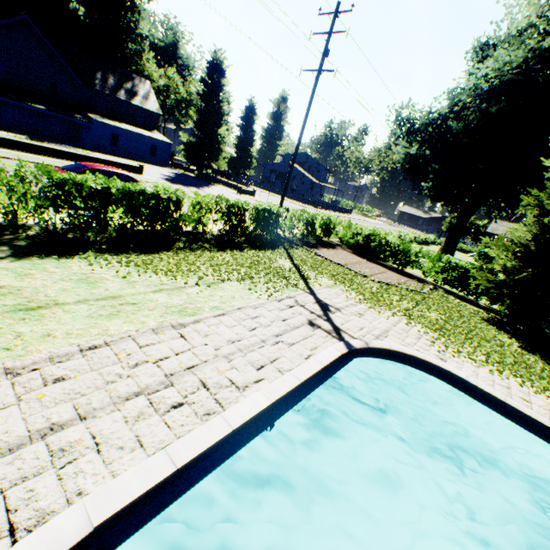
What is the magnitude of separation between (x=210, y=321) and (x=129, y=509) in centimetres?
353

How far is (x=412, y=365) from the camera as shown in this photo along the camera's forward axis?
24.3ft

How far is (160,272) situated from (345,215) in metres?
50.3

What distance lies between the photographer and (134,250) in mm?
8492

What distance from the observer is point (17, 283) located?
17.7ft

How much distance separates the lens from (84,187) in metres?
7.63

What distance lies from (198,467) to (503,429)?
23.4 feet

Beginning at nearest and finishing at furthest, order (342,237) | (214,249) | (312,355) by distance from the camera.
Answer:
(312,355), (214,249), (342,237)

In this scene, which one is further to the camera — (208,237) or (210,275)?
(208,237)

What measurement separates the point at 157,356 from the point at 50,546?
2.54 meters

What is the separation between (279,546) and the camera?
5.18 meters

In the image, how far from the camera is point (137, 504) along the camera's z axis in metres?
2.86

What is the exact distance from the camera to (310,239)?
62.0 ft

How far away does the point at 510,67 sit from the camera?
20734 mm

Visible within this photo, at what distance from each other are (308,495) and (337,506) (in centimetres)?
65

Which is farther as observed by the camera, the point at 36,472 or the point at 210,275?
the point at 210,275

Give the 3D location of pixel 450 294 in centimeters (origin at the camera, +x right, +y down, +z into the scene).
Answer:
(989, 109, 1547)

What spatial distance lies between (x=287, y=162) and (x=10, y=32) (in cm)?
4069

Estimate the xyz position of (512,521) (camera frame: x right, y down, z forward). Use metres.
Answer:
(5.65, 5.86, 6.54)

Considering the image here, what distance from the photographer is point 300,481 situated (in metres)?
6.44

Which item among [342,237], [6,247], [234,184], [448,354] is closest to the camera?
[6,247]

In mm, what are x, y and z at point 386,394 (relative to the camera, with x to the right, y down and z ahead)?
(3151, 3394, 7785)

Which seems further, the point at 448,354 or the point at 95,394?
the point at 448,354
